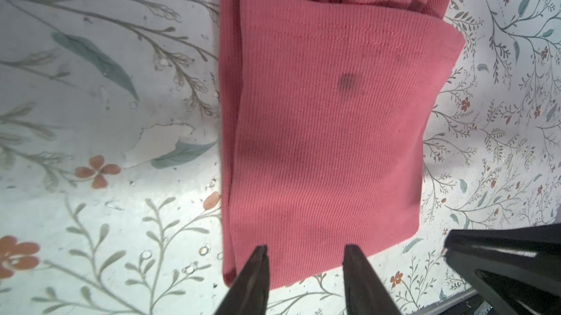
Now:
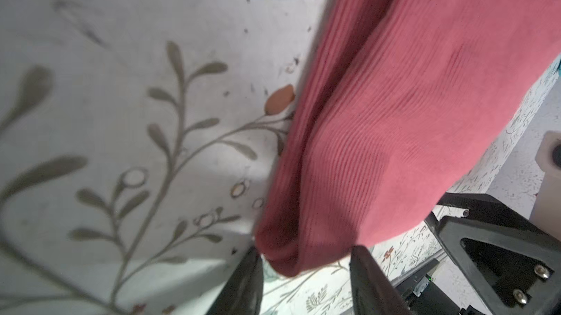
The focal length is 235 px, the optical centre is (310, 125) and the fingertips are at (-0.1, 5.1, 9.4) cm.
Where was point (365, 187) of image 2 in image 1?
[278, 234]
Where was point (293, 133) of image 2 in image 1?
[224, 216]
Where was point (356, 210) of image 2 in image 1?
[277, 250]
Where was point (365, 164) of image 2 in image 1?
[274, 220]
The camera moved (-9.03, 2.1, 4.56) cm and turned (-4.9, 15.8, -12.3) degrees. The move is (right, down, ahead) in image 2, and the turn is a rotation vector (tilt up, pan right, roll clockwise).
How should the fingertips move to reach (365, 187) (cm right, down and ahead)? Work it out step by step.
In image 1: (278, 234)
Lens distortion: small
Without the rotation = (278, 234) rotated by (4.9, -15.8, 12.3) degrees = (188, 202)
Shift in x = 188 − 365 = -177 px
Pixels from centre = 188 − 310 = -122 px
Depth = (focal length × move right − pixels from centre × move ahead) ÷ shift = (235 × (-9.03) − (-122) × 4.56) ÷ (-177) = (-2122.05 − (-556.32)) ÷ (-177) = -1565.73 ÷ (-177) = 8.8 cm
Right of the camera = (x − centre x) × depth ÷ focal length = (365 − 310) × 8.8 ÷ 235 = 2.1 cm
Down from the camera = (y − centre y) × depth ÷ focal length = (187 − 125) × 8.8 ÷ 235 = 2.3 cm
From the fingertips = (right, down, depth) − fingertips = (2.1, 2.3, 8.8) − (-0.1, 5.1, 9.4) = (2.2, -2.8, -0.6) cm
Is that point where the fingertips would close? no
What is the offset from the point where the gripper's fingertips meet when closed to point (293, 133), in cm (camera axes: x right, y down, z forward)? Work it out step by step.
In image 1: (224, 216)
Lens distortion: small
Without the rotation = (224, 216) rotated by (4.9, -15.8, 12.3) degrees = (125, 176)
Shift in x = 125 − 293 = -168 px
Pixels from centre = 125 − 310 = -185 px
Depth = (focal length × move right − pixels from centre × move ahead) ÷ shift = (235 × (-9.03) − (-185) × 4.56) ÷ (-168) = (-2122.05 − (-843.6)) ÷ (-168) = -1278.45 ÷ (-168) = 7.6 cm
Right of the camera = (x − centre x) × depth ÷ focal length = (293 − 310) × 7.6 ÷ 235 = -0.5 cm
Down from the camera = (y − centre y) × depth ÷ focal length = (133 − 125) × 7.6 ÷ 235 = 0.3 cm
From the fingertips = (right, down, depth) − fingertips = (-0.5, 0.3, 7.6) − (-0.1, 5.1, 9.4) = (-0.4, -4.8, -1.8) cm
Is that point where the fingertips would close? no
